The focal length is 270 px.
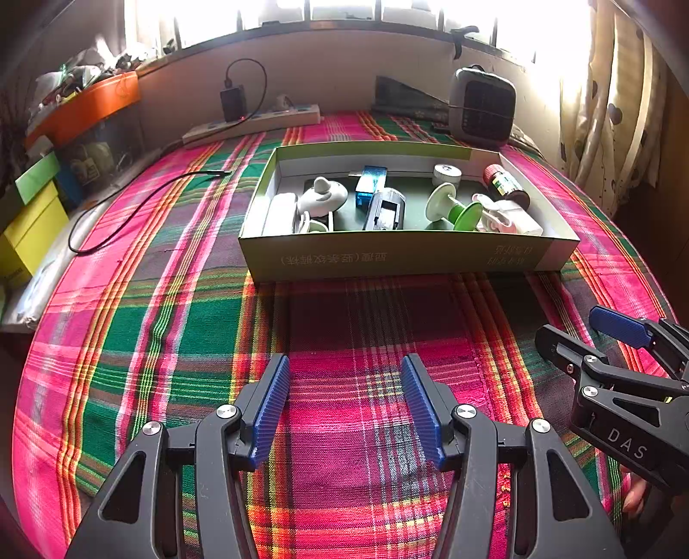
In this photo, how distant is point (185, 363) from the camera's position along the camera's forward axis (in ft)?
0.41

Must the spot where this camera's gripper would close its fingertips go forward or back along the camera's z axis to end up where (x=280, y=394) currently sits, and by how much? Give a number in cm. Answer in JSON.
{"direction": "back", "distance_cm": 2.9}

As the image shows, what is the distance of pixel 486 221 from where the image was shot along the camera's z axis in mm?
178

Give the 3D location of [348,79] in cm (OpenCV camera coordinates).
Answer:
(0.8, -43.3, 41.1)

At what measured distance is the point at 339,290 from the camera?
156mm

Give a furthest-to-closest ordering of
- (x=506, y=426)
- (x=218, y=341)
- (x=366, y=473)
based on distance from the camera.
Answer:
1. (x=218, y=341)
2. (x=366, y=473)
3. (x=506, y=426)

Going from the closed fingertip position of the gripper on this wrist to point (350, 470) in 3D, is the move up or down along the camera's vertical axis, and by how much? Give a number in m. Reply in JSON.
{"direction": "down", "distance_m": 0.041}

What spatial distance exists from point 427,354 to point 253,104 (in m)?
0.56

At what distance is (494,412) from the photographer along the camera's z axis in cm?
10.7

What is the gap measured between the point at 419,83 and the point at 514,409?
1.956ft

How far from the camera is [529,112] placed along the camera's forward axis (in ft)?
1.43

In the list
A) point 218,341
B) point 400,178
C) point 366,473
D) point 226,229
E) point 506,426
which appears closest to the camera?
point 506,426

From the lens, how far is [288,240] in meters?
0.13

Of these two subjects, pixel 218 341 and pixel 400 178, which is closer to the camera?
pixel 218 341

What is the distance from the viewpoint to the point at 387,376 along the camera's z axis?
12.3 centimetres

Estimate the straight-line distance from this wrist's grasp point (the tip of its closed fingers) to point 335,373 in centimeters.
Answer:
0.8

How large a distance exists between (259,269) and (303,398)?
7.8 centimetres

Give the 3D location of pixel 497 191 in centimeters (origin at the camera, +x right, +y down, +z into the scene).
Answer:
(14.1, -9.4, 20.3)

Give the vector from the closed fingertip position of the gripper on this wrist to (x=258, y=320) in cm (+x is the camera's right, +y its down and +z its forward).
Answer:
(-4.8, -1.9, 1.3)

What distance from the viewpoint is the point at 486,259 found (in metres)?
0.15

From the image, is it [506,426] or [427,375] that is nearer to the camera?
[506,426]

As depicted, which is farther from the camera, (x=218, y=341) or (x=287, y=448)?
(x=218, y=341)

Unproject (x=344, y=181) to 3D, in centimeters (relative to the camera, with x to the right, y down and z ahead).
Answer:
(0.0, -10.6, 23.7)

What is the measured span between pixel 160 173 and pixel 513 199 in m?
0.46

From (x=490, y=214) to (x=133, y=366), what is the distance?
0.884 ft

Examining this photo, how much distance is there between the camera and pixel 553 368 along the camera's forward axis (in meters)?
0.12
